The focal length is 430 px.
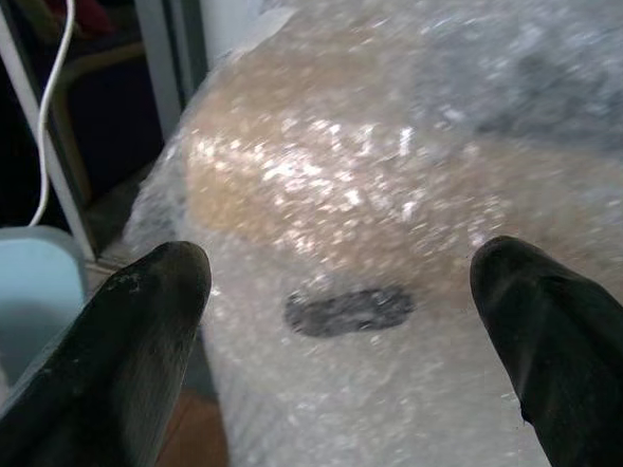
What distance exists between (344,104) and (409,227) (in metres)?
0.049

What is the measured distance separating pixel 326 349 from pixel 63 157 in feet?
3.396

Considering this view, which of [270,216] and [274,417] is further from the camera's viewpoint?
[274,417]

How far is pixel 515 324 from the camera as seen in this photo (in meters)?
0.083

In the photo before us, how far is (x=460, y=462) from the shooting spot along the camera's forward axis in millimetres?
157

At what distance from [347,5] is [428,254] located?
0.381 feet

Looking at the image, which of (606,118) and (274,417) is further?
(274,417)

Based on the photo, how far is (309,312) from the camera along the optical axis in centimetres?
15.6

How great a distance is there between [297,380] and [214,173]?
87mm

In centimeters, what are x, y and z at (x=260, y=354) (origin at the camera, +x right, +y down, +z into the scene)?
(-2.1, 5.0, 17.6)

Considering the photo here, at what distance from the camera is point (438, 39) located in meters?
0.148

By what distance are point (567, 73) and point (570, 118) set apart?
0.016m

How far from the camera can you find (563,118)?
120 millimetres

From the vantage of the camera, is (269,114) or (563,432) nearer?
(563,432)

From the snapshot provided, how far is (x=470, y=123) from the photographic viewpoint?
128 mm

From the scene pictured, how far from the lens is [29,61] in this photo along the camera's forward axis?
3.025ft

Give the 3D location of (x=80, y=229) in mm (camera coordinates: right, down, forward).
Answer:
(-563, -9, 1060)

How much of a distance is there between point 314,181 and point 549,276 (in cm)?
8.1

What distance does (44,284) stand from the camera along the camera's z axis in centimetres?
39.5

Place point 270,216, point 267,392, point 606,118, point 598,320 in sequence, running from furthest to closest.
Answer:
point 267,392, point 270,216, point 606,118, point 598,320

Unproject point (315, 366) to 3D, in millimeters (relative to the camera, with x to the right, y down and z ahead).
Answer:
(2, 51, 165)

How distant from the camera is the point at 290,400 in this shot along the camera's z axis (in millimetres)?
180

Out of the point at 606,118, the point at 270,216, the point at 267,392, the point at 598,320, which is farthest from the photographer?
the point at 267,392
